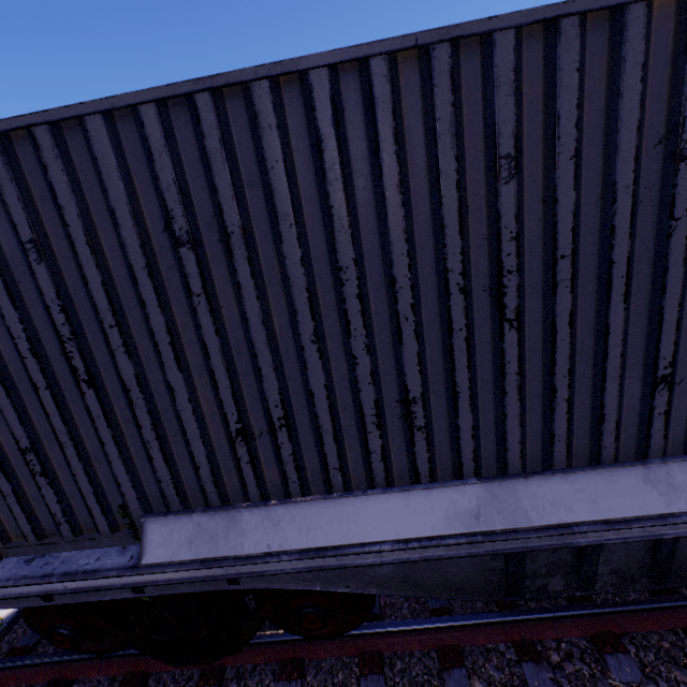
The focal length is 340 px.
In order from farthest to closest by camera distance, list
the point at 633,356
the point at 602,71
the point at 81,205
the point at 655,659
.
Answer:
the point at 655,659 > the point at 633,356 > the point at 81,205 > the point at 602,71

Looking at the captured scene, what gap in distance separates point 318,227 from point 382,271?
415 millimetres

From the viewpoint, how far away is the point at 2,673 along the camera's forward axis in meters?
3.11

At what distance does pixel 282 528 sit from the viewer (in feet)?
7.22

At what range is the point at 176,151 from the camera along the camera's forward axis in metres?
1.73

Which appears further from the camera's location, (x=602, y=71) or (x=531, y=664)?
(x=531, y=664)

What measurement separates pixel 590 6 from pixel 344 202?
1.32 meters

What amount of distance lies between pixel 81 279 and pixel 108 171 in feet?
2.04

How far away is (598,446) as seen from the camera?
2096 mm

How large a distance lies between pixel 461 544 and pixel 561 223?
6.20ft

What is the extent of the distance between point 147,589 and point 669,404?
11.9 ft

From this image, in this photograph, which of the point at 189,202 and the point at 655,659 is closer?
the point at 189,202

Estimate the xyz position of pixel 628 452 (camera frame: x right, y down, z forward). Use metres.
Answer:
(1.77, 0.68, 2.13)

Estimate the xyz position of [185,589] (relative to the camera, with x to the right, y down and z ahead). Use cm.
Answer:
(-113, 175, 244)

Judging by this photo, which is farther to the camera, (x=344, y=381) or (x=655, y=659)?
(x=655, y=659)

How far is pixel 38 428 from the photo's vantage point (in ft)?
7.31

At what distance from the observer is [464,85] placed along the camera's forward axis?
5.30 feet

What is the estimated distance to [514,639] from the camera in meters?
2.74

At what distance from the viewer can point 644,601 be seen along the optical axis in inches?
106

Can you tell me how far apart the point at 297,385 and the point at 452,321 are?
974mm

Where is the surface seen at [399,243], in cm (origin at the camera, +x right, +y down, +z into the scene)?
(29, -52, 179)

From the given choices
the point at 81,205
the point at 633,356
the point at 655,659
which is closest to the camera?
the point at 81,205

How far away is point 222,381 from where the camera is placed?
6.74 feet
